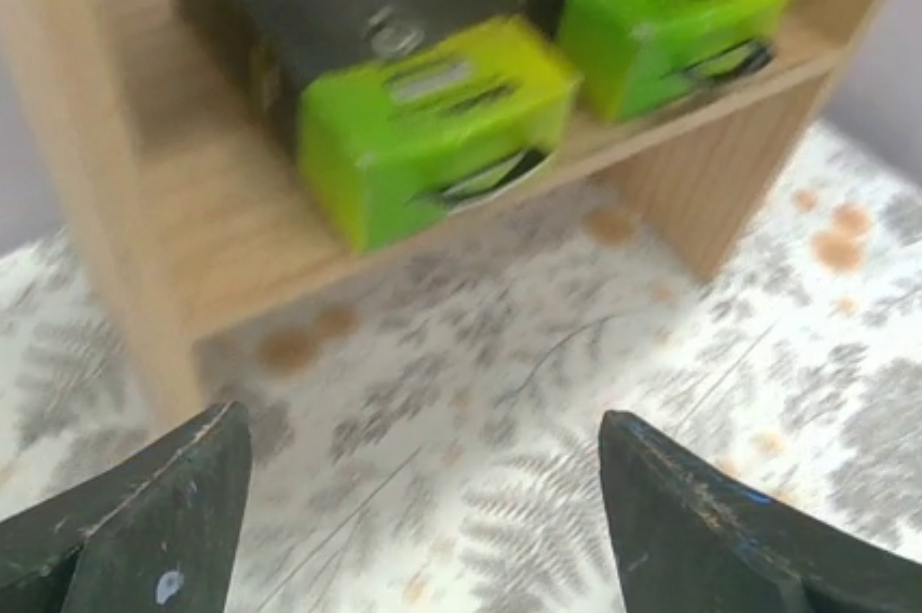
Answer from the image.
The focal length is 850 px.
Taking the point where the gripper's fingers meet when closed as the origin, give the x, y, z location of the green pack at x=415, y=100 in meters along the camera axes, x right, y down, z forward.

(-0.004, -0.103, 0.170)

